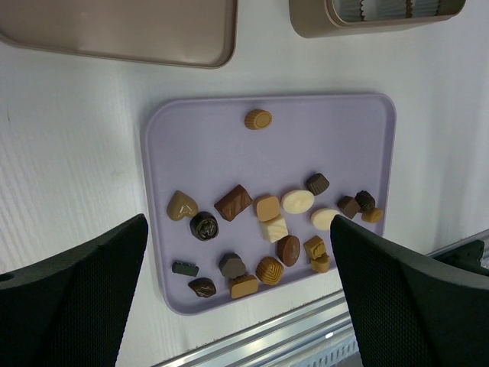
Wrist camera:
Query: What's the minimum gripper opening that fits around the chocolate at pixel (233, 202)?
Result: 2.3 centimeters
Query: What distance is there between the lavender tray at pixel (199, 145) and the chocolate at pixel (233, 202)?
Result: 6.5 centimeters
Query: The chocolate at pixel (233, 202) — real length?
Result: 3.5 centimeters
